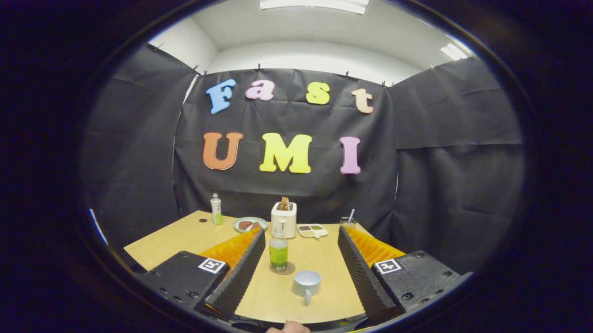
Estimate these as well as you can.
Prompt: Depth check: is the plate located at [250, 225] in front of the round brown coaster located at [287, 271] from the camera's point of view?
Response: No.

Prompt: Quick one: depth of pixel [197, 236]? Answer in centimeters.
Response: 52.1 centimeters.

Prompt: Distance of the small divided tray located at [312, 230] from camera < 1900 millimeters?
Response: Yes.

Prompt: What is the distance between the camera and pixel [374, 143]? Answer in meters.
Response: 1.048 meters.

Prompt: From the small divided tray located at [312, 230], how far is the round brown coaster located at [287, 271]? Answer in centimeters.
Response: 38.0 centimeters.

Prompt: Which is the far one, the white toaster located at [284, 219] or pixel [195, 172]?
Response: Pixel [195, 172].

